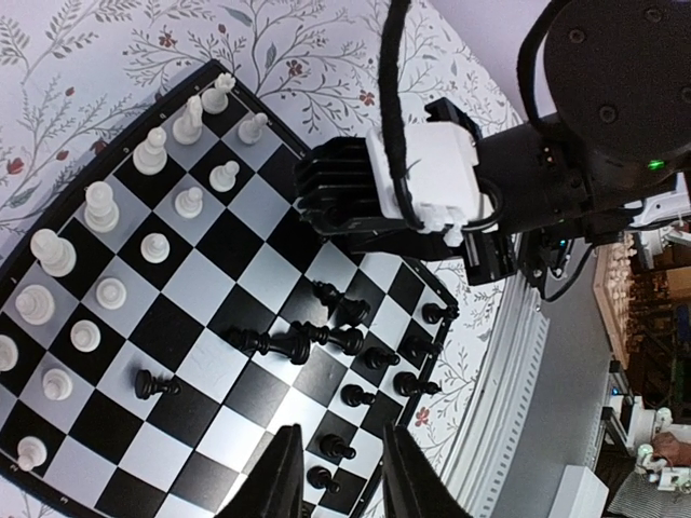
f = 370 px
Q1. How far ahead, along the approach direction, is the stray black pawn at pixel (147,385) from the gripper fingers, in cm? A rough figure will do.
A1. 5 centimeters forward.

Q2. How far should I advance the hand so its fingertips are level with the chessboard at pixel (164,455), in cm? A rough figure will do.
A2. 4 centimeters along the approach axis.

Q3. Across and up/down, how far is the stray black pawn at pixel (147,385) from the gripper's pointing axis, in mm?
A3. You'd move 96 millimeters left and 37 millimeters down.

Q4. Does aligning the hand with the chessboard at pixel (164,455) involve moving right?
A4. No.

